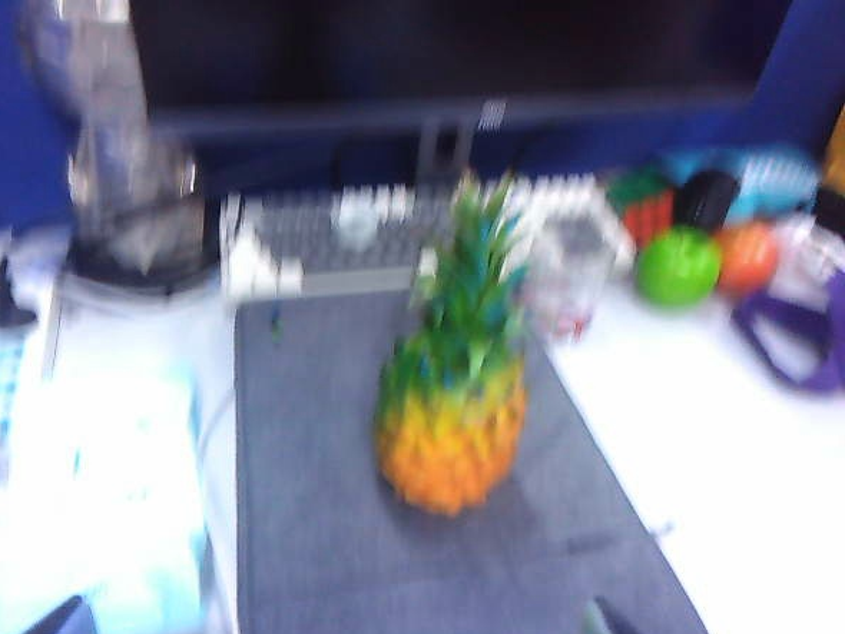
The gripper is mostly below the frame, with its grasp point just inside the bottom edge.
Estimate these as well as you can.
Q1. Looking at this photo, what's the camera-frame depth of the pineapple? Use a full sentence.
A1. The distance between the lens and the pineapple is 0.396 metres.

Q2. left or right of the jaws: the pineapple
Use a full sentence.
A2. With the gripper as reference, the pineapple sits to the right.

